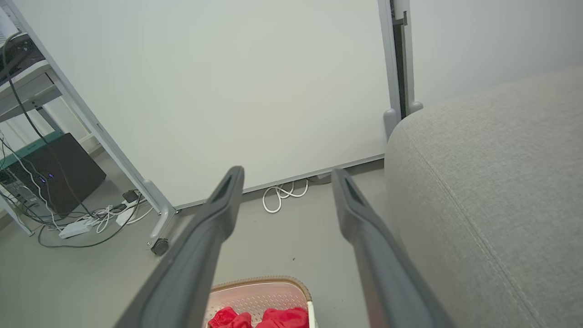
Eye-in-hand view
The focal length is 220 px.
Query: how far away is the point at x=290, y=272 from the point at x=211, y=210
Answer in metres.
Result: 0.617 metres
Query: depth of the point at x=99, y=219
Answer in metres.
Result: 1.259 metres
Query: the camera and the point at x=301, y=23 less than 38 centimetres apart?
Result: no
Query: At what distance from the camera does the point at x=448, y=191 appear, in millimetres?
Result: 271 millimetres
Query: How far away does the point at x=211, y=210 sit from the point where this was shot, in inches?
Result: 3.1 inches
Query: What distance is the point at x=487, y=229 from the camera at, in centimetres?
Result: 21.3 centimetres
